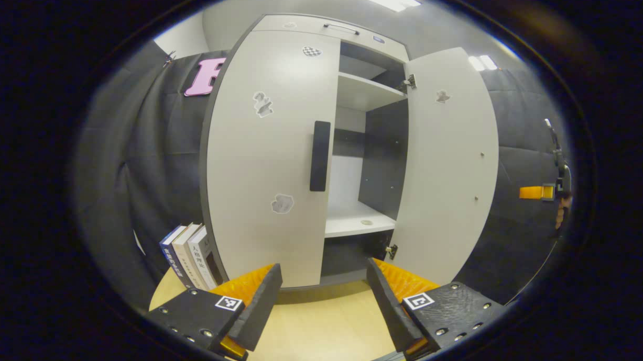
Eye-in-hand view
### what is distance of the books at pixel (189, 257) to the camera
34.4 centimeters

### What's the camera's distance to the shelves at pixel (362, 92)?
42.3 centimeters

### Could you estimate how far pixel (211, 225) is from the camera?
32.0 centimeters

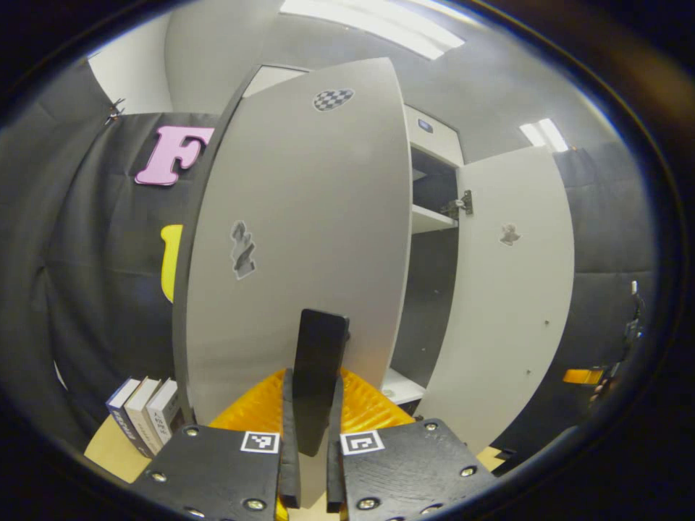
### what is distance of pixel (305, 268) to the camera
15.1 centimeters

### What's the camera's distance to pixel (185, 308)?
16.5 centimeters

### Could you estimate how far pixel (135, 160) is from the camera?
39.5 centimeters

